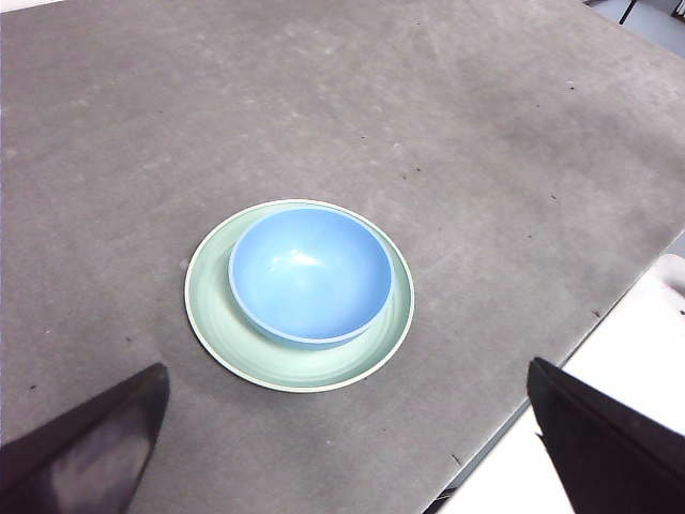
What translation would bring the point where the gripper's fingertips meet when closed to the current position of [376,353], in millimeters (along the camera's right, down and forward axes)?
(21, 54, 297)

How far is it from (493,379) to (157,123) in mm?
456

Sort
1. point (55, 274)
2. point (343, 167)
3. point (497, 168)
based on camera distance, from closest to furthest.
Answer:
point (55, 274), point (343, 167), point (497, 168)

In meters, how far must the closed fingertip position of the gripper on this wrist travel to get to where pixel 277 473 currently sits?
0.271

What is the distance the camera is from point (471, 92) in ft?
2.280

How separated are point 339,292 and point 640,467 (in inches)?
14.75

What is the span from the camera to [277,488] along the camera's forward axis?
35.0 centimetres

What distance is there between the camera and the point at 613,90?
757 millimetres

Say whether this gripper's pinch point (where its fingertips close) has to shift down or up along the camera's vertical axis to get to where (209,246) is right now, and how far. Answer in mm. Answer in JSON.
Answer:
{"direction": "up", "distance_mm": 39}

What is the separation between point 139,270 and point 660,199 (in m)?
0.613

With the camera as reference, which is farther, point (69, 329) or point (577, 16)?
point (577, 16)

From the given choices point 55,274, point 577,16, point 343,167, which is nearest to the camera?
point 55,274

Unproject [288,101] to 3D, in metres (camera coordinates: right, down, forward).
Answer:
(-0.080, -0.200, 0.624)

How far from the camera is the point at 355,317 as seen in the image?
0.426m

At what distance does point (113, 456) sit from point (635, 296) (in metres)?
0.536

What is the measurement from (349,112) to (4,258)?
1.335 feet

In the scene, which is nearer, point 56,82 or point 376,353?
point 376,353

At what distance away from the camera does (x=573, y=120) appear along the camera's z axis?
691 millimetres

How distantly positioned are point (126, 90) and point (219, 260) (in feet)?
0.950

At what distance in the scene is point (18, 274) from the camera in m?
0.423

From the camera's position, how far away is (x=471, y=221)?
54.2 cm

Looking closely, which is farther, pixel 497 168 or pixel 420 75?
pixel 420 75

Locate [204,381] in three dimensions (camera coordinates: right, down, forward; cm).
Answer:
(-11.7, 10.0, 39.0)

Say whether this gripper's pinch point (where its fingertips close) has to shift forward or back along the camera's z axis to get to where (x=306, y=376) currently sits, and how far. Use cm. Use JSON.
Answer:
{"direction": "forward", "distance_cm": 27.8}

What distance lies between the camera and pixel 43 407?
361mm

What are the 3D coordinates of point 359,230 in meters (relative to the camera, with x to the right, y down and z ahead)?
(0.008, -0.025, 0.459)

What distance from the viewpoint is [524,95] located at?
712 millimetres
